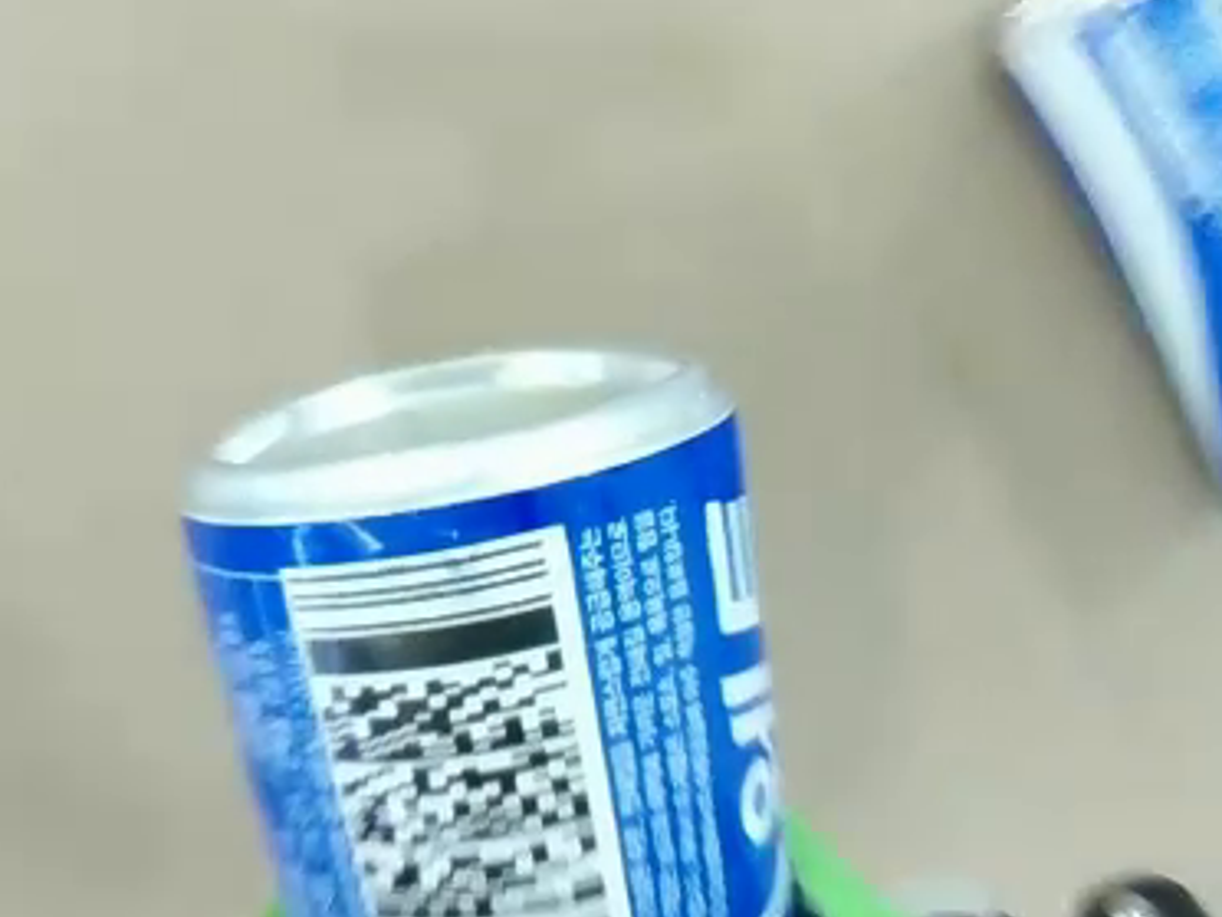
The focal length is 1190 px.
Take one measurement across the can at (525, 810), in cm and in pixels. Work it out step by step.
Real size ≈ 4.9 cm
Edges: (271, 849), (778, 773)
Size in pixels = sqrt((778 - 271)^2 + (849 - 773)^2) = 513 px
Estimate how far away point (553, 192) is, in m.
0.236
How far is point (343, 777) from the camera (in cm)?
10.1
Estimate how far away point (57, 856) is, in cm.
27.0
